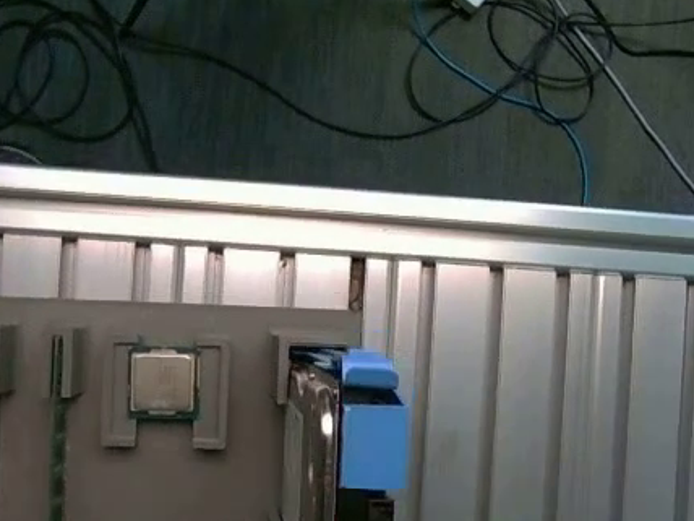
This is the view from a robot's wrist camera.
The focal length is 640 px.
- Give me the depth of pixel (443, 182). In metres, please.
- I'd estimate 1.248 m.
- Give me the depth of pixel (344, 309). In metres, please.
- I'd estimate 0.356 m.
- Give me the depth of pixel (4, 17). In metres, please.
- I'd estimate 1.161 m.
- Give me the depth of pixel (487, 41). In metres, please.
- I'd estimate 1.283 m.
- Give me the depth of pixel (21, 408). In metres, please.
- I'd estimate 0.317 m.
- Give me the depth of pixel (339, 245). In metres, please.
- I'd estimate 0.364 m.
